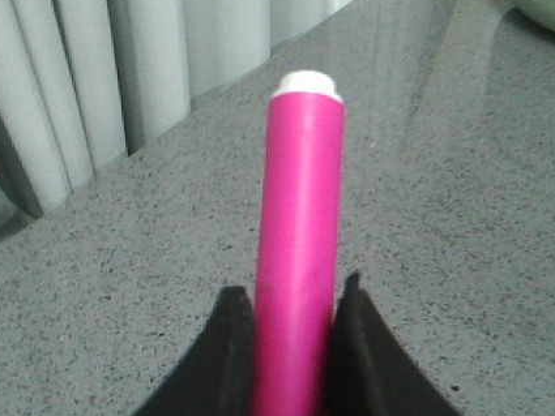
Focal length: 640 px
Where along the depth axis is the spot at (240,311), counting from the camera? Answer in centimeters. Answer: 10.2
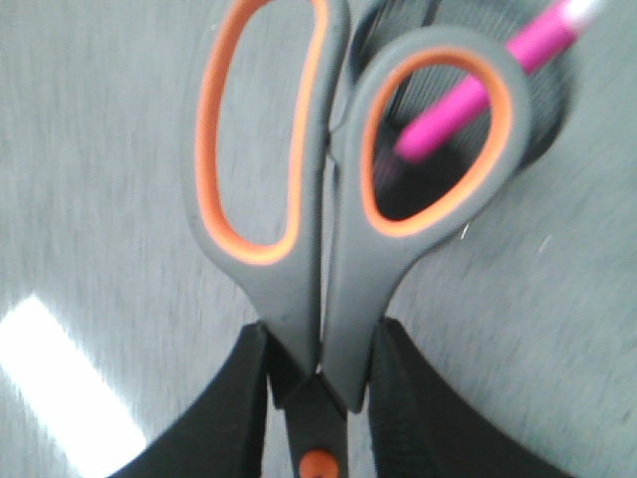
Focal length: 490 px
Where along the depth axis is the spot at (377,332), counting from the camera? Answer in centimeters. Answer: 10.7
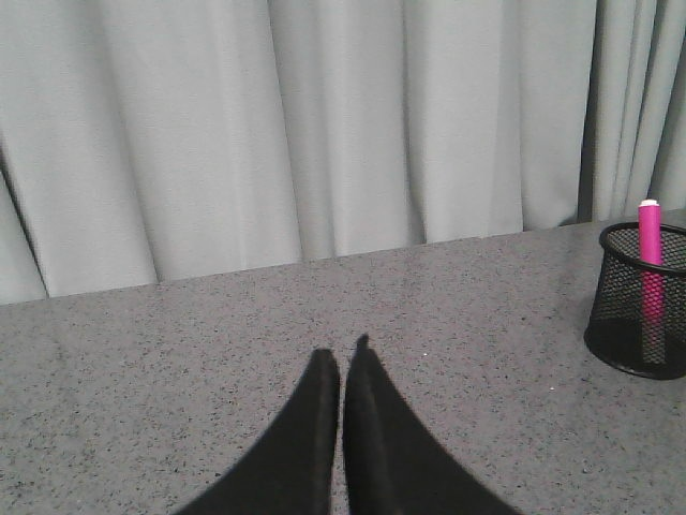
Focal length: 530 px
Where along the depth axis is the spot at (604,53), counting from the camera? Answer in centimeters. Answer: 62.0
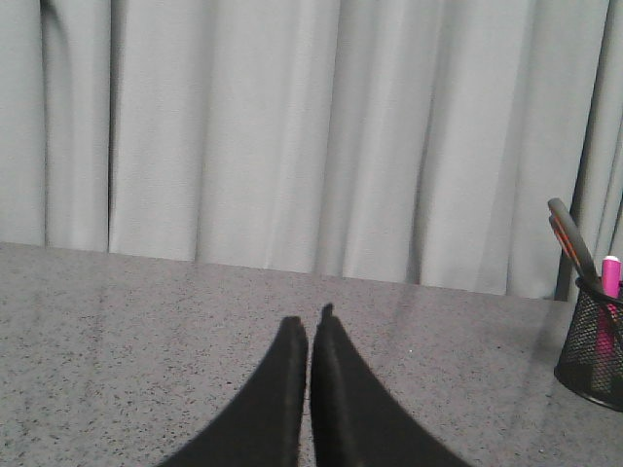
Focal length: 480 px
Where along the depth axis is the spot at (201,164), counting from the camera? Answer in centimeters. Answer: 60.9
